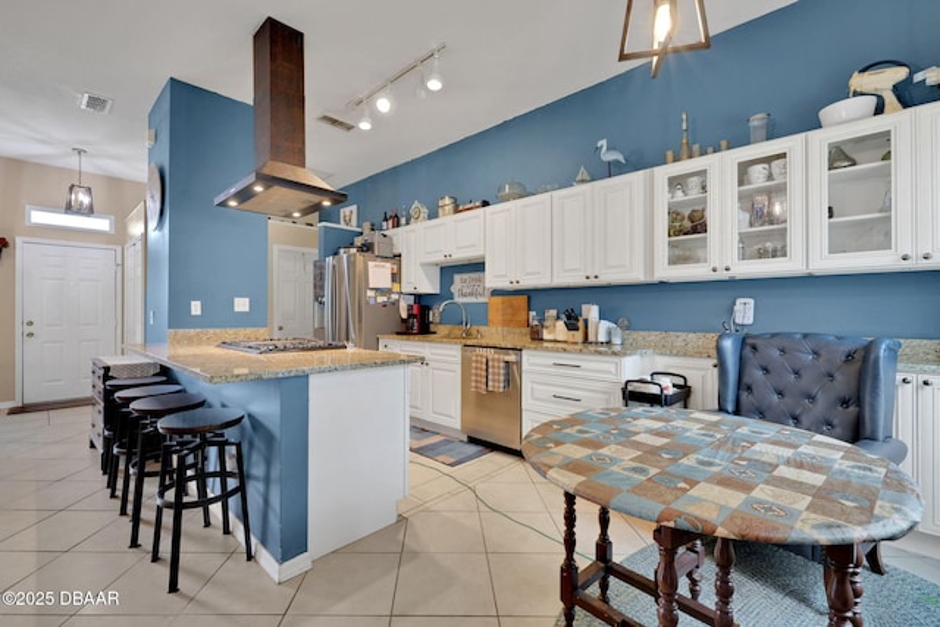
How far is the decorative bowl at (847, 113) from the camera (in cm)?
221.1
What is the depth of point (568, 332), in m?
3.397
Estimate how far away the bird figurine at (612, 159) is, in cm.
323.0
